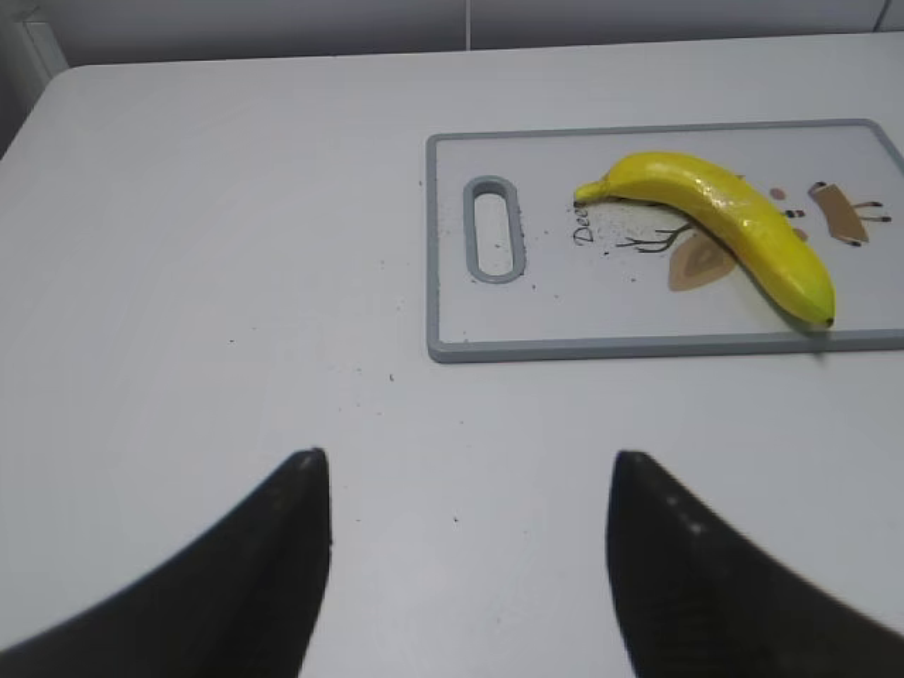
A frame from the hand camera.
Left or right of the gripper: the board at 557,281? right
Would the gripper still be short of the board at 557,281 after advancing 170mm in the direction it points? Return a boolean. true
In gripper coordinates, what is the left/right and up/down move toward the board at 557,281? 63mm to the right, 66mm down
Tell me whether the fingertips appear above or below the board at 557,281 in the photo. below
